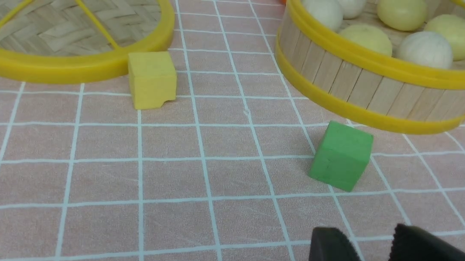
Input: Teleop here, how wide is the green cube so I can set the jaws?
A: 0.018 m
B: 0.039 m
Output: B
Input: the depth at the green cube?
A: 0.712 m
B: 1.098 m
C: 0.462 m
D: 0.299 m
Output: D
